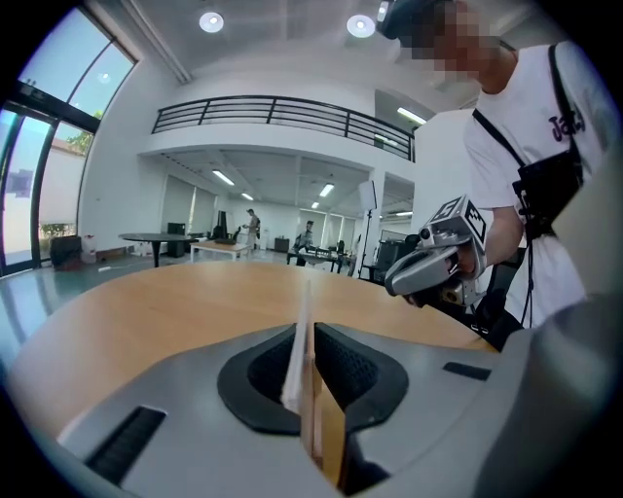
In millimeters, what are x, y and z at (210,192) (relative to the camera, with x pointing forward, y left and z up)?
(4313, 3386, 2149)

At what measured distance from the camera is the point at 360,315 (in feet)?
1.055

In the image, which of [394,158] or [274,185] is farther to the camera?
[274,185]

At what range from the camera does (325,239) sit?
4759mm

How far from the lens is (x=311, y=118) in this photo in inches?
84.20

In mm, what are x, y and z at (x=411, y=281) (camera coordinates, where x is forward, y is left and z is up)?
(153, -122, -33)

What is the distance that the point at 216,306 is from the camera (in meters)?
0.269

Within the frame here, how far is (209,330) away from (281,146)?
2.641 metres

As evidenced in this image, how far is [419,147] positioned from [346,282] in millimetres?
3705

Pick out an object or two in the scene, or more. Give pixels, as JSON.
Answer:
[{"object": "thin white card", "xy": [304, 302]}]

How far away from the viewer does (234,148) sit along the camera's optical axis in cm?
208.4

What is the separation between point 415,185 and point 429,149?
0.810 metres

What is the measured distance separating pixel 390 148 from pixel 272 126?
7.640 feet

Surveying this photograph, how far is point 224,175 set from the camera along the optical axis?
10.971 feet

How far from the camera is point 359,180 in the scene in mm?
3284

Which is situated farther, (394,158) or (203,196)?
(203,196)

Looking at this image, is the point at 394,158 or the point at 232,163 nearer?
the point at 394,158

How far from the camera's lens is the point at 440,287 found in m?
0.169
